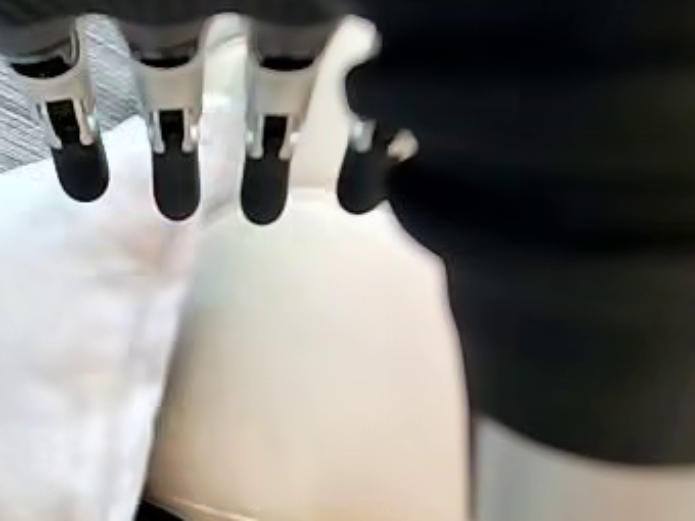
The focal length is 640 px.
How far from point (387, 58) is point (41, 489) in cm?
24.7

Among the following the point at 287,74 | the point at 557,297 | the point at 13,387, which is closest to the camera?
the point at 557,297

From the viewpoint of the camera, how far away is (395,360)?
0.302 meters

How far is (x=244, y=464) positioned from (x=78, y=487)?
74mm

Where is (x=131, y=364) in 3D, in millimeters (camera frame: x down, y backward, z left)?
(44, -260, 91)

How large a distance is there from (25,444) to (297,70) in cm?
19.7

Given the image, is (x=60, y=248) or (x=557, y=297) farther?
(x=60, y=248)

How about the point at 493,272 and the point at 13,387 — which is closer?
the point at 493,272

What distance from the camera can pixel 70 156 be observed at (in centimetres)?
16.7

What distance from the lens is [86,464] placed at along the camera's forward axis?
248 millimetres

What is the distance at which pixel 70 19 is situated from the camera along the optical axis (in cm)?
10.6

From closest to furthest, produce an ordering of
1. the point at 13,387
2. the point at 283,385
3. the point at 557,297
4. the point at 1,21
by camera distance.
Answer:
the point at 557,297
the point at 1,21
the point at 13,387
the point at 283,385

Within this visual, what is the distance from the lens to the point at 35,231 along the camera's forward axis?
27.6cm

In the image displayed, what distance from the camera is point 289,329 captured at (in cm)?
30.0

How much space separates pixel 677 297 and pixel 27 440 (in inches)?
10.30

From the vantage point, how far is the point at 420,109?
6.3cm

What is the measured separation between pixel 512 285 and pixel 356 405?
0.802 ft

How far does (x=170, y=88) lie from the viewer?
0.520 feet

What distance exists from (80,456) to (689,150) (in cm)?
25.4

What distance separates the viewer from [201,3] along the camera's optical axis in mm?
91

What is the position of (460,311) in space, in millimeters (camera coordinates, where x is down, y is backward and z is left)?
(5, -65, -11)

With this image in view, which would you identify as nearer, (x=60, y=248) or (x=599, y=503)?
(x=599, y=503)

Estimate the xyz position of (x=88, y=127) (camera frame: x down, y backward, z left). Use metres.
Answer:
(-0.034, -0.161, 0.066)
